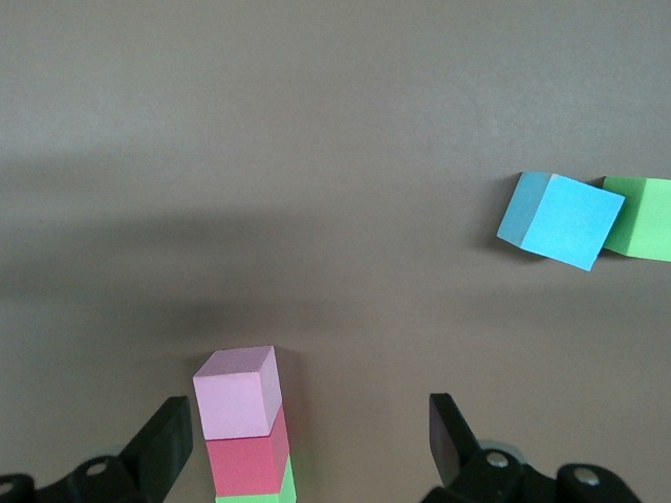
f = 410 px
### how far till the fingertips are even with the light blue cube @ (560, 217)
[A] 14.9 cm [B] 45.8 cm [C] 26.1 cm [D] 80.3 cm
[A]

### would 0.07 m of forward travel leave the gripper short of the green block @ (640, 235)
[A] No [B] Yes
[B]

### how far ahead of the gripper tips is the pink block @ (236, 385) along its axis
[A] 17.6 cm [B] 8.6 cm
[A]

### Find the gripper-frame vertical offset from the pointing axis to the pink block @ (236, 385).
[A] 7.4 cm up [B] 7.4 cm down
[B]

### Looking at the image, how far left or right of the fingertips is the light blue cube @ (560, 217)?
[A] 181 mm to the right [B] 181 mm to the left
[A]

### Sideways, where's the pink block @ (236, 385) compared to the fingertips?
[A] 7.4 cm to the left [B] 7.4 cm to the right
[A]

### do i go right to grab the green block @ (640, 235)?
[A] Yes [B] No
[A]

